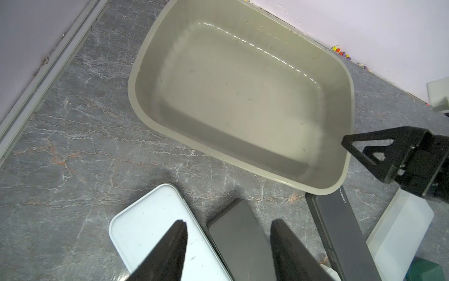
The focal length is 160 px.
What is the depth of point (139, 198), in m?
0.23
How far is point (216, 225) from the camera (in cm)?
22.4
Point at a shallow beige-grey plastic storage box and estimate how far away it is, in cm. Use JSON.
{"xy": [234, 84], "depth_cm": 30.8}
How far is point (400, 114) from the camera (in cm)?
42.7
